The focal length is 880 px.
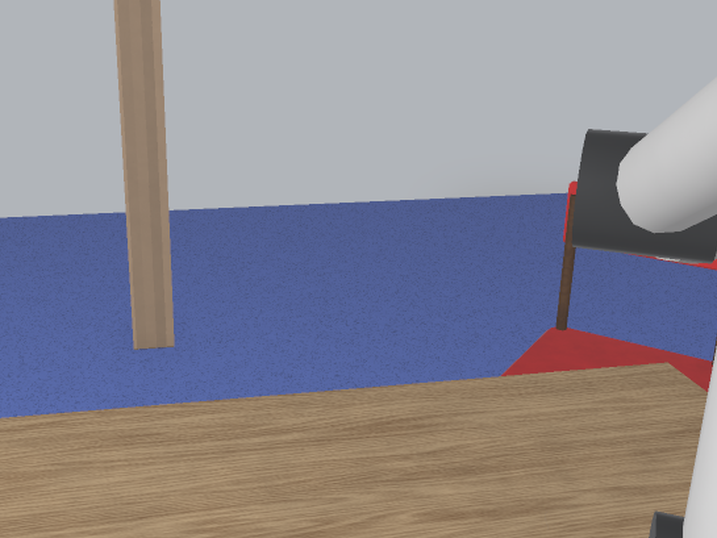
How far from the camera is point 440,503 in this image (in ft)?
2.648

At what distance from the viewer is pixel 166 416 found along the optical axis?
93.3cm

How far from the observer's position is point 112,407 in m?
2.777

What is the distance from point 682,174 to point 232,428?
0.612 m

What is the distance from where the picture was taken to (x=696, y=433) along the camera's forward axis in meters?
0.946

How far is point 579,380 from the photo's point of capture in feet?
3.448

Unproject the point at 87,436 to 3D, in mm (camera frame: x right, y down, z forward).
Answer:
(-278, 172, 889)

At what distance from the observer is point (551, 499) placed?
82.1 cm

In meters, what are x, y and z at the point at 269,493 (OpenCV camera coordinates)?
(-0.083, 0.207, 0.808)

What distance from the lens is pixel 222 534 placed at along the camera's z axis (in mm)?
749

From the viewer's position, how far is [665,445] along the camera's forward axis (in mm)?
920

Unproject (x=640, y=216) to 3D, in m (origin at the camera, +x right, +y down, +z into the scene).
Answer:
(0.152, -0.029, 0.486)

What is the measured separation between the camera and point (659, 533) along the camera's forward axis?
41.6cm
